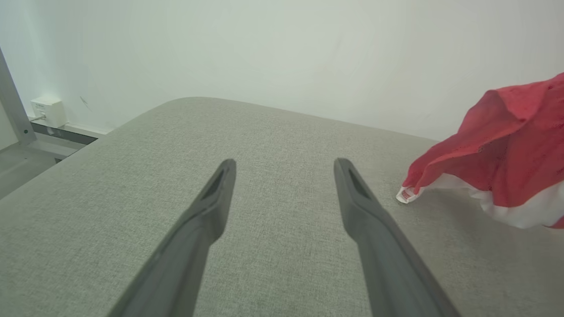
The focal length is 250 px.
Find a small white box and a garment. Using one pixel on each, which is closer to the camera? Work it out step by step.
Small white box: pixel (47, 105), depth ≈ 75.0 cm
Garment: pixel (522, 154), depth ≈ 20.1 cm
Depths: 20.1 < 75.0
Answer: garment
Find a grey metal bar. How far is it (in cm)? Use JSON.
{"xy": [11, 106], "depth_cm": 65.4}
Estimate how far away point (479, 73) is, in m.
0.546
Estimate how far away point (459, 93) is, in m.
0.574
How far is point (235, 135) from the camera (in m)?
0.366
